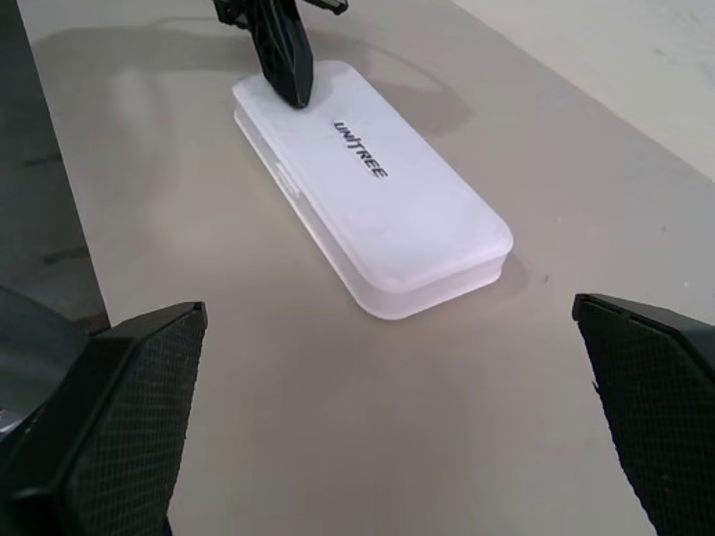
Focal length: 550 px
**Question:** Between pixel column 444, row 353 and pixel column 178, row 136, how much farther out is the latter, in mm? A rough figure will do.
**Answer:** Approximately 92 mm.

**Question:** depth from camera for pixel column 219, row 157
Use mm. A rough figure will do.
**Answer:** Approximately 346 mm.

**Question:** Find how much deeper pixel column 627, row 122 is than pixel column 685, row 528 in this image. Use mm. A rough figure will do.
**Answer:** Approximately 356 mm.

